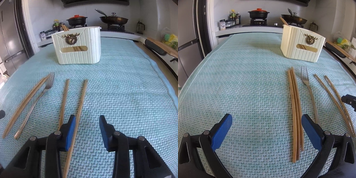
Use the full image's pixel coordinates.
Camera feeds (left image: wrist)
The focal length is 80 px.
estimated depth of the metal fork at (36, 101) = 17.9 cm
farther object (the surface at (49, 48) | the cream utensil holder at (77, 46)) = the surface at (49, 48)
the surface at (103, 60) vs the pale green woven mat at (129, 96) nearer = the pale green woven mat at (129, 96)
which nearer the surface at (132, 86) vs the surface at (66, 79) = the surface at (132, 86)
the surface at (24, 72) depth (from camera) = 32.8 cm
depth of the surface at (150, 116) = 12.9 cm
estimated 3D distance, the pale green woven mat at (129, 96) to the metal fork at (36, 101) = 22.2 cm
